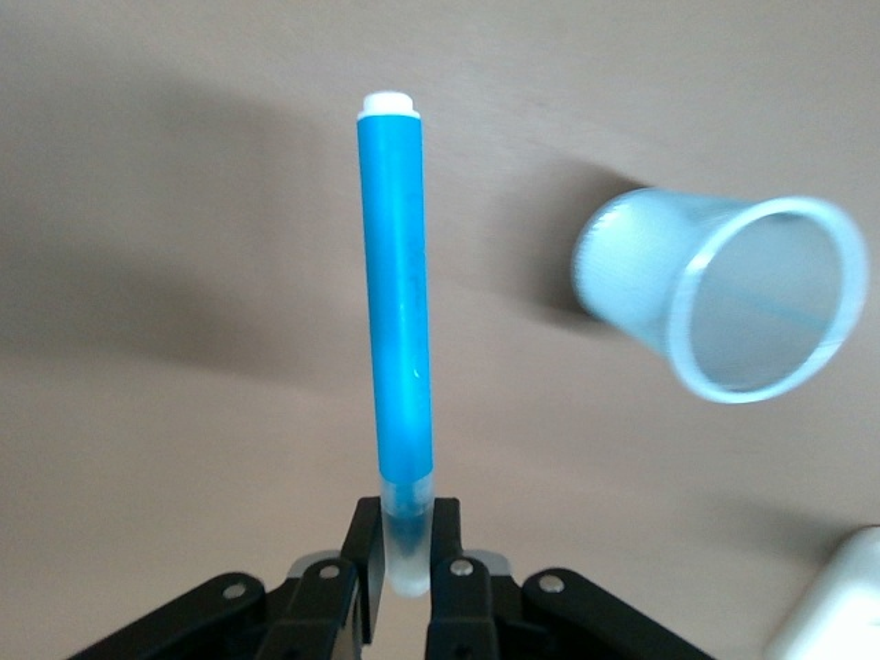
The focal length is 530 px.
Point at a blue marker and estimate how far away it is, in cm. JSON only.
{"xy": [389, 124], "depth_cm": 11.8}
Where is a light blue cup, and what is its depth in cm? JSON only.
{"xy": [747, 292], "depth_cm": 27.6}
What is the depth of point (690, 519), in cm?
39.9
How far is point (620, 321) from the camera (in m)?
0.267
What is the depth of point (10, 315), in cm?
24.8
